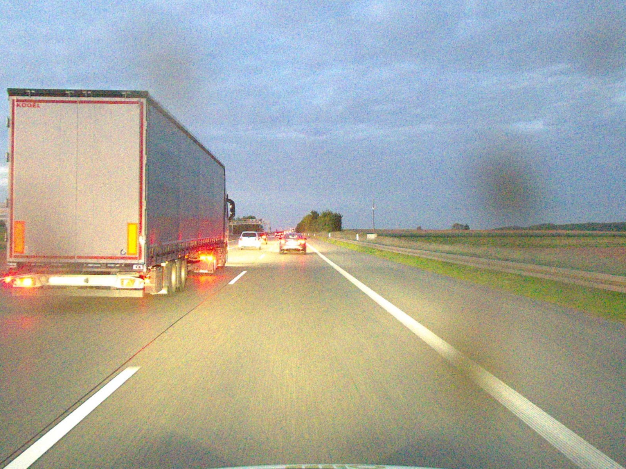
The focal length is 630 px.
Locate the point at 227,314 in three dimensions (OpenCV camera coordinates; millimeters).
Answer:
(-1592, 1419, 11804)

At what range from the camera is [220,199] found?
23883 mm

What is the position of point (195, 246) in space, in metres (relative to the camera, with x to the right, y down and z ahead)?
(-3.26, 0.31, 17.39)

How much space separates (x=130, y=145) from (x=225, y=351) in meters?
4.08

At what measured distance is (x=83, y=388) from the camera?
620 cm

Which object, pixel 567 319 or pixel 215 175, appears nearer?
pixel 567 319

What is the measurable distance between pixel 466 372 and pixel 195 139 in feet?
38.8

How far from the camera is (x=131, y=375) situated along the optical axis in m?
6.73

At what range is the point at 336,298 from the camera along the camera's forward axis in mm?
14906

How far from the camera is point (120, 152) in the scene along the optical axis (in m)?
10.2

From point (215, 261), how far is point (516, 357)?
16.8m

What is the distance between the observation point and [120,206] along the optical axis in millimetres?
10190

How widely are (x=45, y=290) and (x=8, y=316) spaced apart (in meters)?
1.37

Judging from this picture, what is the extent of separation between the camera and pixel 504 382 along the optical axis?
258 inches

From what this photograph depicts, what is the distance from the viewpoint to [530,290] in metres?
16.2

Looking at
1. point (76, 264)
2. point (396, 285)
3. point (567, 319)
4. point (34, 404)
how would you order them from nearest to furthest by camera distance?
point (34, 404), point (76, 264), point (567, 319), point (396, 285)

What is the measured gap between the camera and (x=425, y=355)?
7958 mm

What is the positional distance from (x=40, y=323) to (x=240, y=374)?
507 cm

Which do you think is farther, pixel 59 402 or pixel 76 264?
pixel 76 264

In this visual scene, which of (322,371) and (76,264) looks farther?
(76,264)

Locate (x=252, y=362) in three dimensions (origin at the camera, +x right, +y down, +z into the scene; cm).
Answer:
(-71, 145, 750)

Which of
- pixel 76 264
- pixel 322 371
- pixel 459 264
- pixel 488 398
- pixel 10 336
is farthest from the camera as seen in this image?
pixel 459 264

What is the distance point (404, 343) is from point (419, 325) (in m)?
1.77
